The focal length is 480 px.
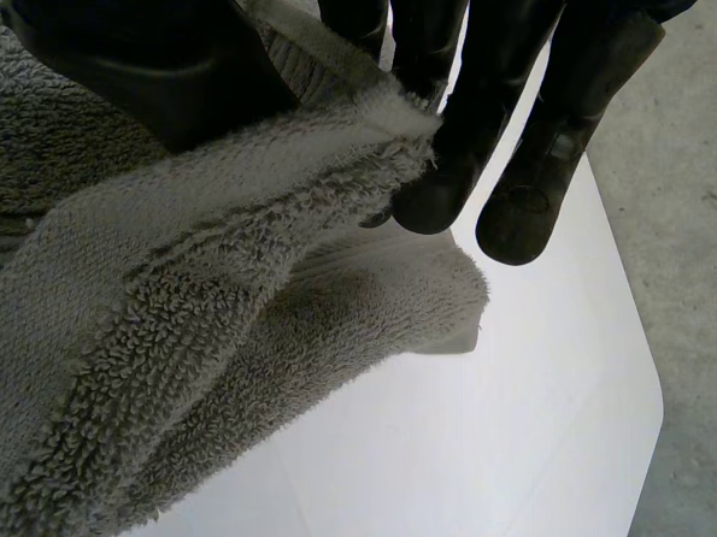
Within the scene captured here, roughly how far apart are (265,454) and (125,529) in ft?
0.168

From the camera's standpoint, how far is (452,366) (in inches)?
10.25

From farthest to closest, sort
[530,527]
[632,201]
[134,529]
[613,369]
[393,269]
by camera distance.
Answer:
[632,201] > [613,369] > [530,527] > [393,269] > [134,529]

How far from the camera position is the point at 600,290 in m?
0.482

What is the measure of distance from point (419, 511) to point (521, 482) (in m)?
0.101

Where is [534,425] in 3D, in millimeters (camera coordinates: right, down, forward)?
(117, 104, 314)

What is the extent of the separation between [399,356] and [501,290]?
0.122 meters

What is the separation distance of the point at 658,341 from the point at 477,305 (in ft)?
1.517

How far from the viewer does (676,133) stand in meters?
0.515

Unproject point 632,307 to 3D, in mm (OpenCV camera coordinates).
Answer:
(329, 47, 566)

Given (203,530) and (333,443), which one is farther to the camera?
(333,443)

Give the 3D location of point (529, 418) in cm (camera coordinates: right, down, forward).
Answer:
(11.2, 9.8, 31.0)

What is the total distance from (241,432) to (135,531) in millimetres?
39

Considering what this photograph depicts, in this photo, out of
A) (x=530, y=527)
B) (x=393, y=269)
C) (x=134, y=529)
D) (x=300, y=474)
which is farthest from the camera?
(x=530, y=527)

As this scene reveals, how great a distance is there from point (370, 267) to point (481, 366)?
0.381 ft

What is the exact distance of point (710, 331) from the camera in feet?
1.778

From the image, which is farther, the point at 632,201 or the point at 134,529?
the point at 632,201

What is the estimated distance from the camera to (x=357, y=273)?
0.652 feet

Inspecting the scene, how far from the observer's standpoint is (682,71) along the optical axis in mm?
499

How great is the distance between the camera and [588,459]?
1.208 ft

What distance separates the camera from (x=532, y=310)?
1.145 ft

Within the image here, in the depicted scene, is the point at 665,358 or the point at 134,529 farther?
the point at 665,358

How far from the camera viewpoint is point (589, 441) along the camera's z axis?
377mm
